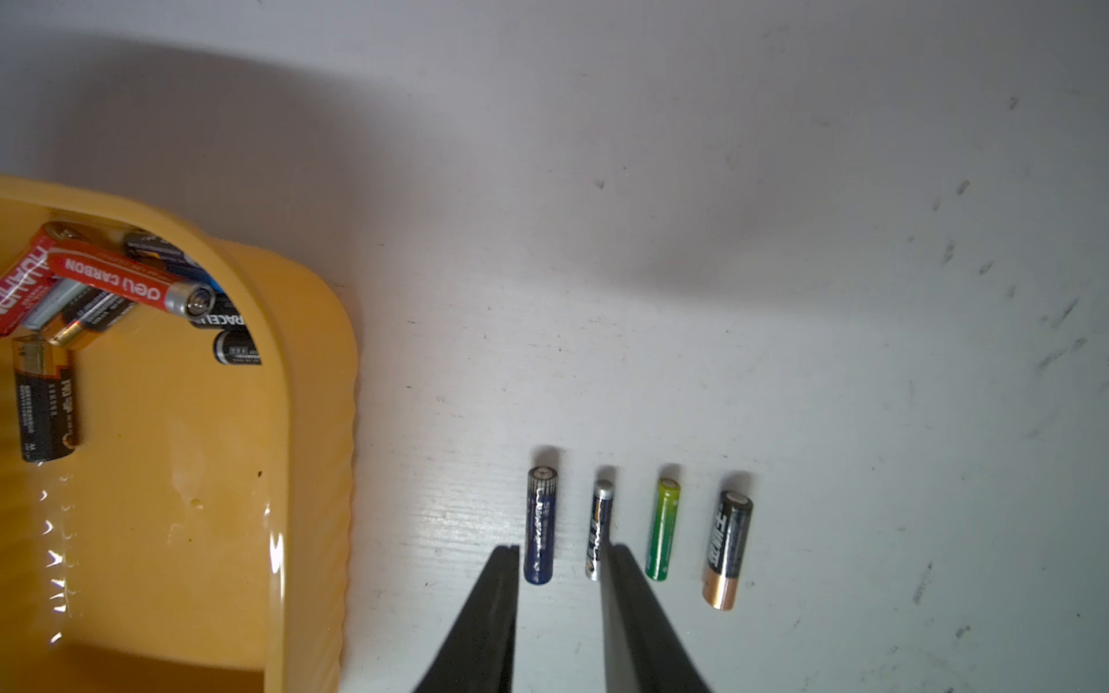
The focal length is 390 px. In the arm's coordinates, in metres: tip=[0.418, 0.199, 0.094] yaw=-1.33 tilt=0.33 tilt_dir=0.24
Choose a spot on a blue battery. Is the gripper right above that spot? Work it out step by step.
Blue battery: at (540, 477)
Spot straight below the gripper: (555, 439)
Gap right in the image ≈ -0.006 m
Gap up in the image ≈ -0.012 m
Image right, in the arm's axes = (cos(yaw), sin(yaw)) = (cos(-1.33), sin(-1.33)) = (0.238, -0.971)
Image up, in the arm's axes = (-sin(yaw), cos(yaw)) = (0.971, 0.238)
Move = gap right * image right + gap up * image up = -0.006 * (0.238, -0.971) + (-0.012) * (0.971, 0.238) = (-0.013, 0.003) m
New position = tip + move = (0.418, 0.199) + (-0.013, 0.003) = (0.405, 0.202) m
Distance to move = sqrt((-0.013)^2 + 0.003^2) = 0.013 m
Lined up (within 0.02 m)? 0.013 < 0.02, so yes
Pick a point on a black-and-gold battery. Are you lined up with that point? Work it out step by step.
Black-and-gold battery: at (733, 511)
Spot straight below the gripper: (555, 439)
Gap right in the image ≈ 0.078 m
Gap up in the image ≈ -0.026 m
Image right, in the arm's axes = (cos(yaw), sin(yaw)) = (cos(-1.33), sin(-1.33)) = (0.238, -0.971)
Image up, in the arm's axes = (-sin(yaw), cos(yaw)) = (0.971, 0.238)
Move = gap right * image right + gap up * image up = 0.078 * (0.238, -0.971) + (-0.026) * (0.971, 0.238) = (-0.007, -0.082) m
New position = tip + move = (0.418, 0.199) + (-0.007, -0.082) = (0.411, 0.117) m
Distance to move = sqrt((-0.007)^2 + (-0.082)^2) = 0.082 m
Lined up (within 0.02 m)? 0.082 >= 0.02, so no
